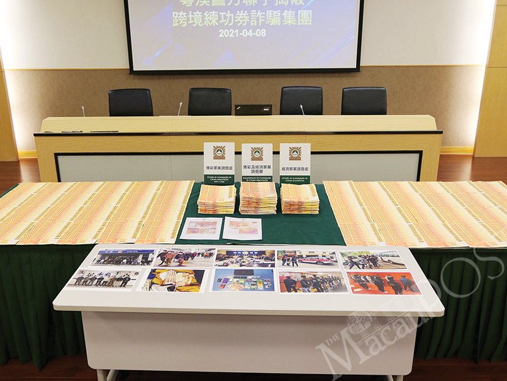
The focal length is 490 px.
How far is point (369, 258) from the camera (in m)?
2.373
